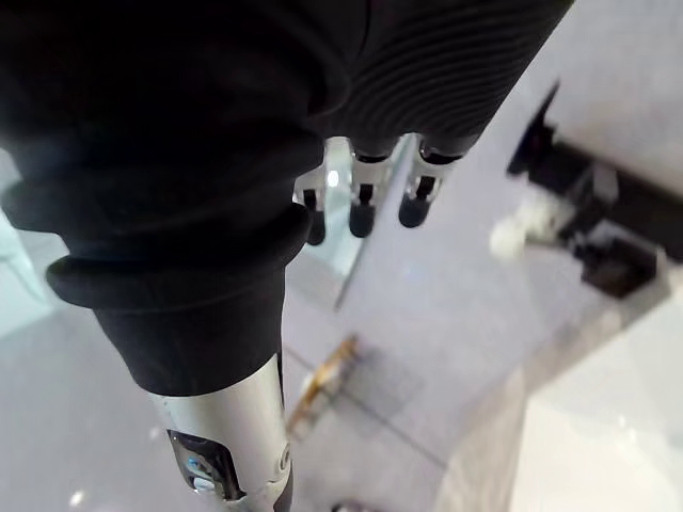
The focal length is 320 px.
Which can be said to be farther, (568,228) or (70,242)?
(568,228)

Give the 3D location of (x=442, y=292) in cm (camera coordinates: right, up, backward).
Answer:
(17.2, -3.9, -51.2)

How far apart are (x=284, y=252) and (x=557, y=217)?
0.357m

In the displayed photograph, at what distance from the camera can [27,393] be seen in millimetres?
1017

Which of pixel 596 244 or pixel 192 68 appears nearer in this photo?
pixel 192 68

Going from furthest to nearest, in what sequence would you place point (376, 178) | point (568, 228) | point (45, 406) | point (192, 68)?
point (45, 406)
point (568, 228)
point (376, 178)
point (192, 68)

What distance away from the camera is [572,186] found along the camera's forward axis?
316mm

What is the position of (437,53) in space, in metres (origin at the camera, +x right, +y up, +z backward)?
(0.019, 0.040, -0.061)

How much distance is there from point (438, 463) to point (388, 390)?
20.0 centimetres

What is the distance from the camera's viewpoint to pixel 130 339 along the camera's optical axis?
75mm

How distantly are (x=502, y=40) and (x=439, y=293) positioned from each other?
486mm

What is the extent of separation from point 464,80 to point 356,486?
1.176 meters

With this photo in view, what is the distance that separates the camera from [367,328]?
25.95 inches

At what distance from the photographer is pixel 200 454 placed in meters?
0.097

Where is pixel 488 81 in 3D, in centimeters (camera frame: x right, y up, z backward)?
(3.2, 3.9, -6.8)

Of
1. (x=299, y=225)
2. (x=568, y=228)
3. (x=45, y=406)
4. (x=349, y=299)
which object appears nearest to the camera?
(x=299, y=225)

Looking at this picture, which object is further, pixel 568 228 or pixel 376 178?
pixel 568 228

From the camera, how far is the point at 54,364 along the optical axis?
1.081 meters

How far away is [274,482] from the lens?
116 mm

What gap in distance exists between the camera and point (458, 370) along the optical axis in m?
0.567

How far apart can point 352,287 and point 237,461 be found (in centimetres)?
53.5

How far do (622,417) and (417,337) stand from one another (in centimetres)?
31.1

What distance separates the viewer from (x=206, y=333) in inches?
2.94
